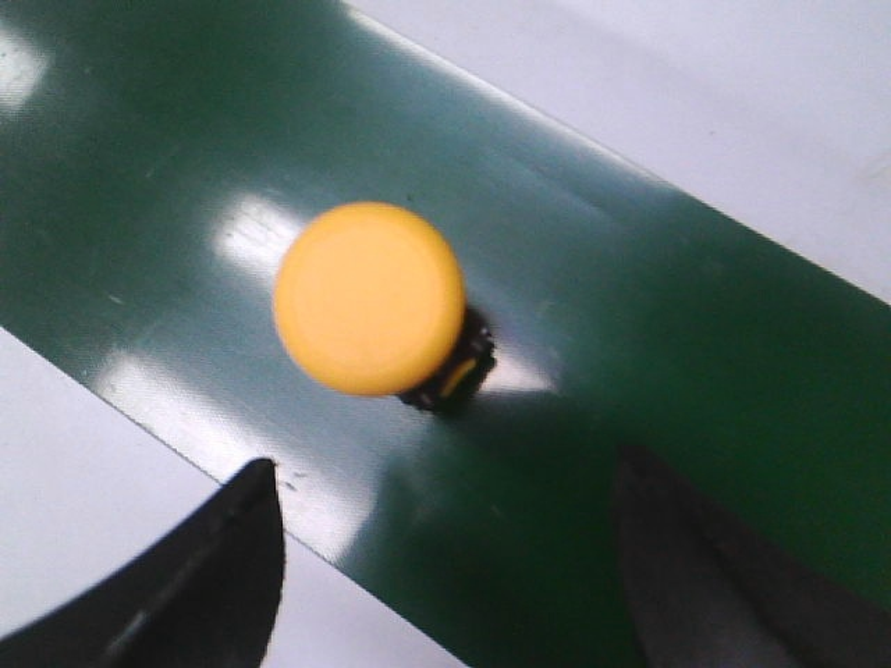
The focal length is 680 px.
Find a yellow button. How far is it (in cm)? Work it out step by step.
Pixel: (369, 285)
Endpoints: (369, 202), (369, 394)
Size in pixels = 394 − 202 = 192 px
Physical size ≈ 3.7 cm
Distance from the camera = focal length × physical size / size in pixels = 680 × 3.7 / 192 = 13.1 cm
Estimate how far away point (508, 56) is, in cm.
29.1
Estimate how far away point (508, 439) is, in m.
0.198
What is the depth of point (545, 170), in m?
0.207
